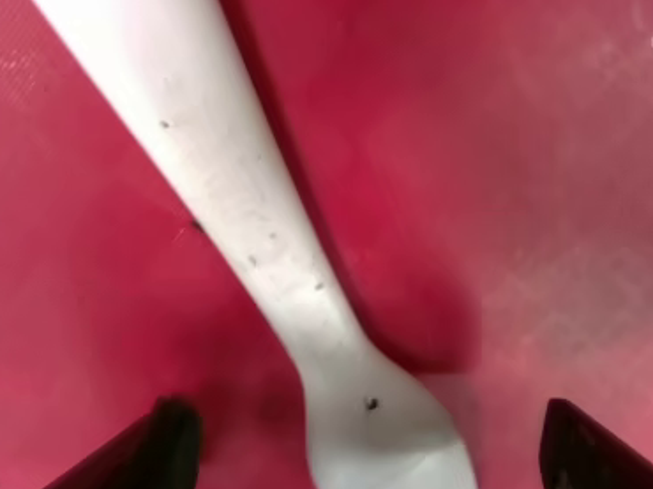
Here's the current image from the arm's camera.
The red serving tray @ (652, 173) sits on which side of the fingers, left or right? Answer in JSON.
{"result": "right"}
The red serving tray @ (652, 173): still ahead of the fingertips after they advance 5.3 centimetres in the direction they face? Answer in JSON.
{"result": false}
